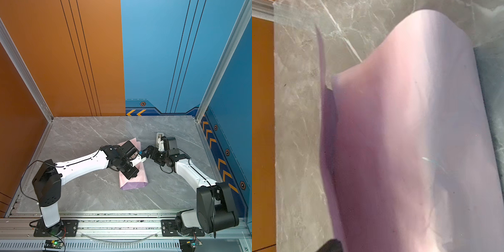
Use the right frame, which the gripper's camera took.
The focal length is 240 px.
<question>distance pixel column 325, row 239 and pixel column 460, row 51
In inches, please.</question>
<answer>15.9 inches</answer>
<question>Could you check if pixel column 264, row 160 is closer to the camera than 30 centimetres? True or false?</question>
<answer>false</answer>
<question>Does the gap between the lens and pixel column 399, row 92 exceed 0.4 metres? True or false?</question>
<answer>false</answer>
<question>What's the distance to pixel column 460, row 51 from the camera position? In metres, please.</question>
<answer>0.176 metres</answer>
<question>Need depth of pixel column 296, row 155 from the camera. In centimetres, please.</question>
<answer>60.2 centimetres</answer>
